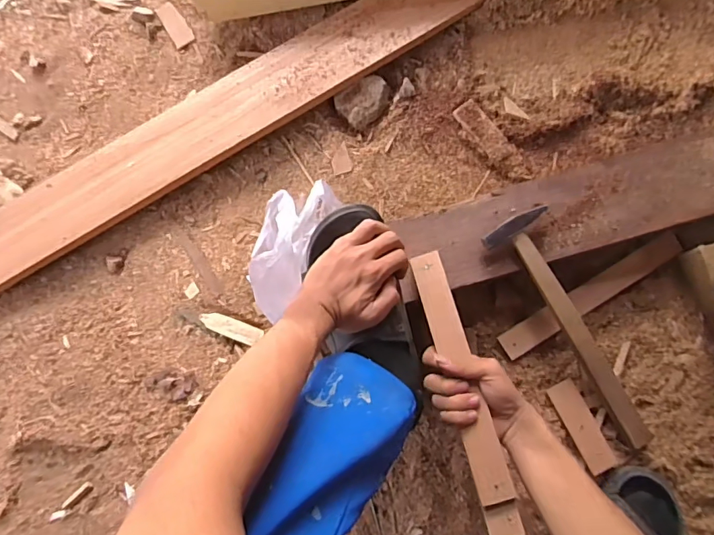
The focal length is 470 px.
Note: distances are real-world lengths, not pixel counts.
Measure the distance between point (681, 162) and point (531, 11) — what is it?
34.3 centimetres

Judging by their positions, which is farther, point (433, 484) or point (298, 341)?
point (433, 484)

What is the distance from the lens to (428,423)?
0.642m

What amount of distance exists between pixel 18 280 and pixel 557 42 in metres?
0.905

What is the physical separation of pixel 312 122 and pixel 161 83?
0.882 feet

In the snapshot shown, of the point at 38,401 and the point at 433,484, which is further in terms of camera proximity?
the point at 38,401

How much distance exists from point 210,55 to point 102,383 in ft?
1.769

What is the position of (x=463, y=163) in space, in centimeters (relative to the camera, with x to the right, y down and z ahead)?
(16.7, -16.1, 71.1)

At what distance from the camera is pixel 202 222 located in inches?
28.86

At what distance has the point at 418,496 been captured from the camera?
0.621 meters

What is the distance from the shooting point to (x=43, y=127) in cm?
80.3

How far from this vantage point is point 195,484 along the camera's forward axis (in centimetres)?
29.5

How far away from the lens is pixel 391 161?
2.360 ft

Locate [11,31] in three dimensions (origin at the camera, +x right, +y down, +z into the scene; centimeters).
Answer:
(-58.3, -40.3, 84.2)

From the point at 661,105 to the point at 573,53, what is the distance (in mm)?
160

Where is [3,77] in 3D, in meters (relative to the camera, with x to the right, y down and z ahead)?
(-0.586, -0.318, 0.829)

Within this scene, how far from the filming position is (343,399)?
48.7 cm

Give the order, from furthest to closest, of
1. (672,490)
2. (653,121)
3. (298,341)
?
(653,121) → (672,490) → (298,341)

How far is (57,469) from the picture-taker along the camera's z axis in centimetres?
67.3

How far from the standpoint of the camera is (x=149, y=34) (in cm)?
81.9

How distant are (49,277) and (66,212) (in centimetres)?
10.3

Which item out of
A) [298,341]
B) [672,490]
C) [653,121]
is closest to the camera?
[298,341]

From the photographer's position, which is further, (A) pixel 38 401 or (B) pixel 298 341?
(A) pixel 38 401
